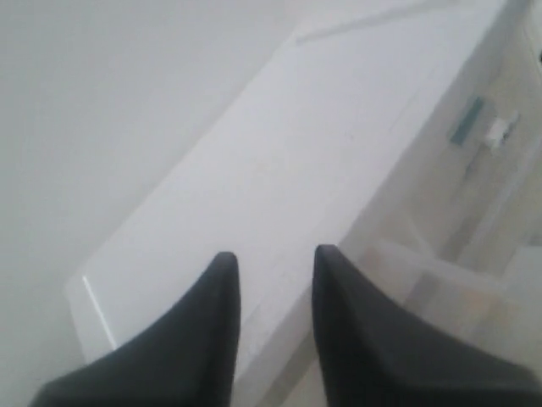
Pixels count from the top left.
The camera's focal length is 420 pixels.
Would you say the surface at <35, 176> is behind the surface at <426, 111>, depth-wise, from the camera's view? (yes/no)

Yes

How do the surface at <229, 130> and the surface at <473, 53> compare, which is closer to the camera?

That's the surface at <473, 53>.

Camera-to-surface at <306, 226> range? (Unit: metres)

0.233 meters from the camera.

If I drew a straight line from the surface at <35, 176> to the surface at <426, 111>, how long would it be? (Unit: metres)

Around 0.294 meters.

